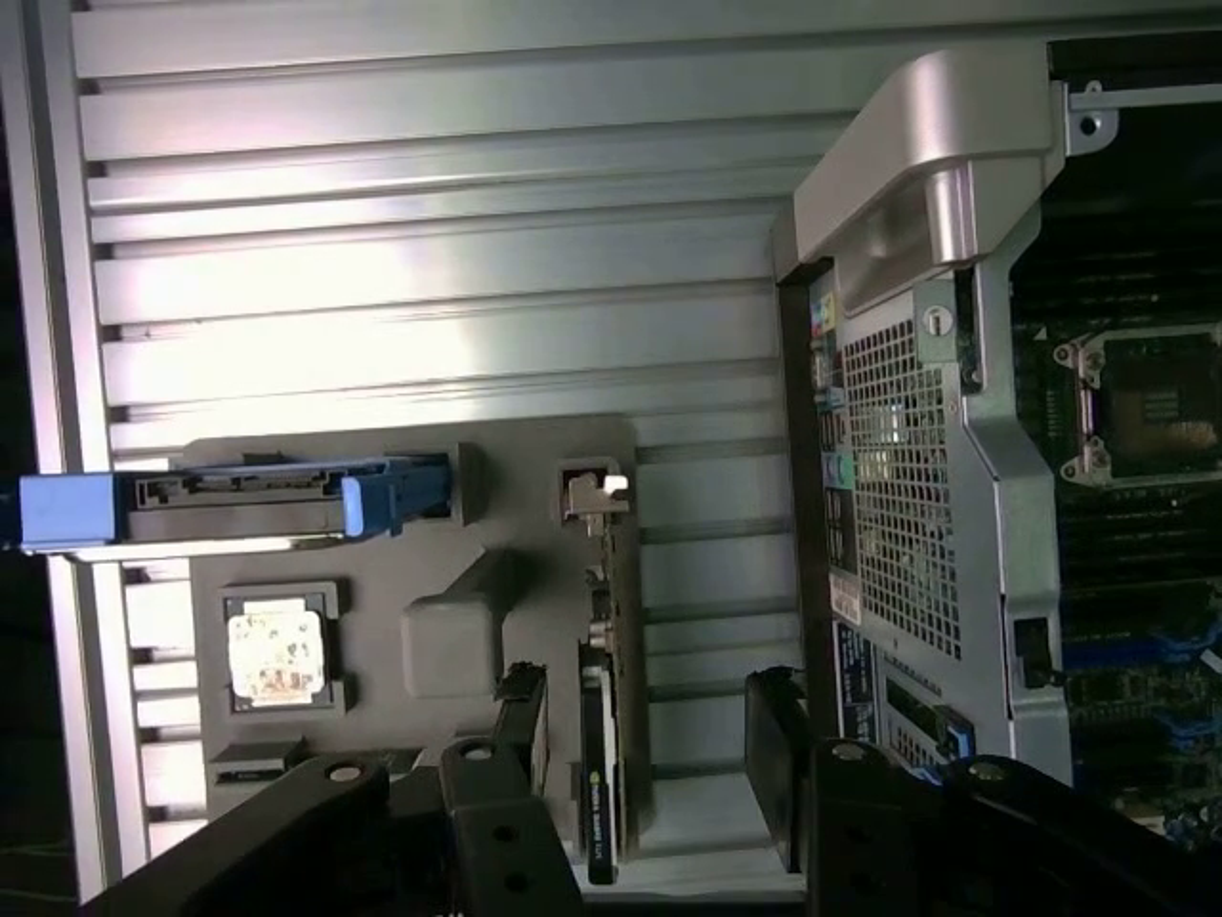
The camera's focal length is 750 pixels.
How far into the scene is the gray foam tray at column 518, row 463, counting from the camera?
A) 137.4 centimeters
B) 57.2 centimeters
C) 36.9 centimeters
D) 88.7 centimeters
C
